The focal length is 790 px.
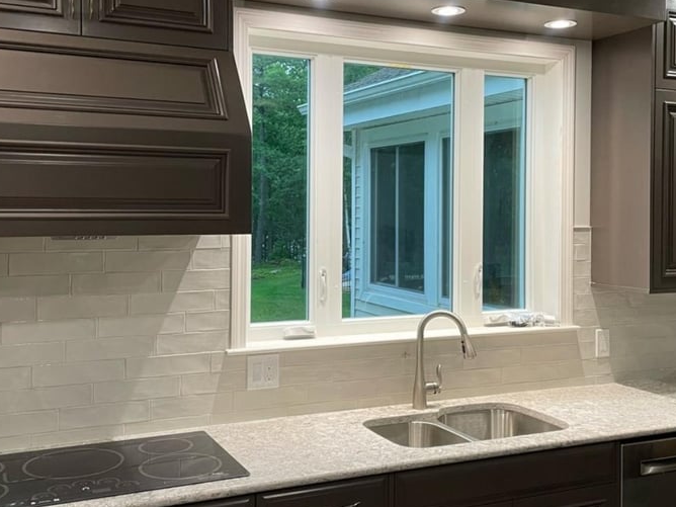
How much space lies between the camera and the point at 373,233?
10.6ft

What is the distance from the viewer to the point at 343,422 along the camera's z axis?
9.19 ft

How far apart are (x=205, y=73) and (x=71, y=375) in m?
1.06

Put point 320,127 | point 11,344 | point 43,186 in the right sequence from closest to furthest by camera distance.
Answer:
point 43,186 → point 11,344 → point 320,127

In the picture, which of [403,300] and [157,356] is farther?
[403,300]

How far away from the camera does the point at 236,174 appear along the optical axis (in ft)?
7.49

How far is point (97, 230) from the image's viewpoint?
212cm

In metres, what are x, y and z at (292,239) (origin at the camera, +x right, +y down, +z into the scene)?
(-0.17, -0.05, 3.05)

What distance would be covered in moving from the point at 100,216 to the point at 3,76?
439mm

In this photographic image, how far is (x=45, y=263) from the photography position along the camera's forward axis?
249 cm

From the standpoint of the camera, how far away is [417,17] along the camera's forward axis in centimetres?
303

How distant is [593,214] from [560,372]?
0.69m

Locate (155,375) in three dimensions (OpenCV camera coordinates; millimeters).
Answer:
(-613, 410, 2657)

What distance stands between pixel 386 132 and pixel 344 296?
2.27ft

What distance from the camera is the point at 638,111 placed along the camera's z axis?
320 centimetres

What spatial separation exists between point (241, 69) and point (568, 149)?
148 cm

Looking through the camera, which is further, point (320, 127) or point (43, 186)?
point (320, 127)

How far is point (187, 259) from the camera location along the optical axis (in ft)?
8.85

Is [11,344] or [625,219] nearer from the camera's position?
[11,344]

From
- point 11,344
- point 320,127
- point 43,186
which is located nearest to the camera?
point 43,186

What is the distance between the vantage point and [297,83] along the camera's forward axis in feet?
9.95

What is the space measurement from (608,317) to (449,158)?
0.99m

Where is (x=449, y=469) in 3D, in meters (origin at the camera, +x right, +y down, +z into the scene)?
(0.34, 0.66, 2.46)
